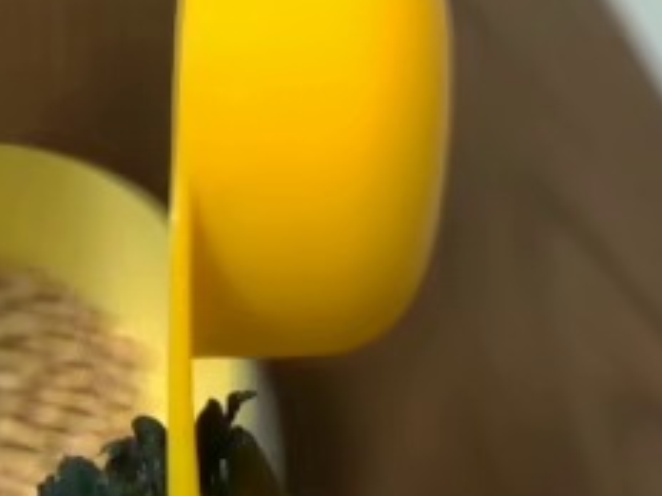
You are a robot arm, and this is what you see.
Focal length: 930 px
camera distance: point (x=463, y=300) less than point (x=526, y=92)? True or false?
true
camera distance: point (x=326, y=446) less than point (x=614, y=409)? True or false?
true
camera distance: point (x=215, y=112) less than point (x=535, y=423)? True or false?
true
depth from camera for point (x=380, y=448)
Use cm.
approximately 32.6 cm
